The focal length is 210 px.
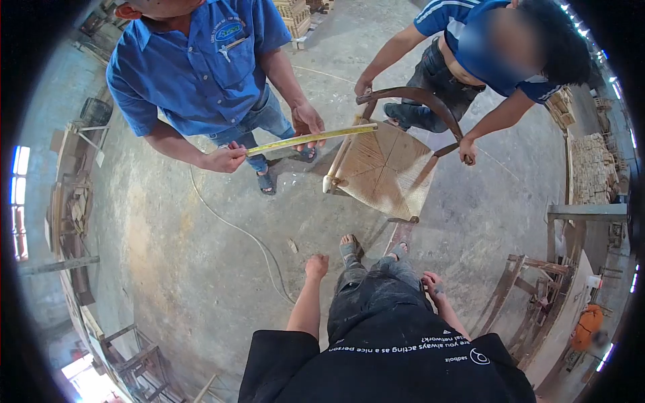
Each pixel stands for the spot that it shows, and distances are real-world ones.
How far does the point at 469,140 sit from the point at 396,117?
0.73m

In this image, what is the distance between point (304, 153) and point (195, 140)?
104.7 cm

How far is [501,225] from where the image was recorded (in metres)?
1.47

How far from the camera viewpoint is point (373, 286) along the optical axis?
0.52m

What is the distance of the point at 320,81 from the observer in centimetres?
141.8

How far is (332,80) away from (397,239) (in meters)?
1.35

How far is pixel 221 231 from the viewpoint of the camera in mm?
1490

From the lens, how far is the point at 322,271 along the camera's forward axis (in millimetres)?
664

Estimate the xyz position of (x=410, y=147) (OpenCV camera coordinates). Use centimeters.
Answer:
(42.6, -33.4, 98.1)

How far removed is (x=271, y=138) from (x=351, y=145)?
712 millimetres

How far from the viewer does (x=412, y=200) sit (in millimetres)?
964

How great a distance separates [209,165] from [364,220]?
3.834 feet

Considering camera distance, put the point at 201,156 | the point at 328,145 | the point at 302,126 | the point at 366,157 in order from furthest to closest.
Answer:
1. the point at 328,145
2. the point at 366,157
3. the point at 302,126
4. the point at 201,156

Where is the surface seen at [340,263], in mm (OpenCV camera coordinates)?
(83, 373, 1448)

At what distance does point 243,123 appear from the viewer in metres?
0.63

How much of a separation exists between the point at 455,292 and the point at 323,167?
60.45 inches

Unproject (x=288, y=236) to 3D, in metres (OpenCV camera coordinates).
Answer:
(-0.287, 0.179, 1.449)

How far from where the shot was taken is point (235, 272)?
1492 millimetres

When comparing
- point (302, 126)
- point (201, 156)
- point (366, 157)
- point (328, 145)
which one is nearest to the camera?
point (201, 156)

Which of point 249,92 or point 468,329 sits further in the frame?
point 468,329

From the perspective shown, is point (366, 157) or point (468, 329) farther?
point (468, 329)

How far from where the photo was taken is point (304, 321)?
0.44 metres

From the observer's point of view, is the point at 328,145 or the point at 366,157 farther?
the point at 328,145
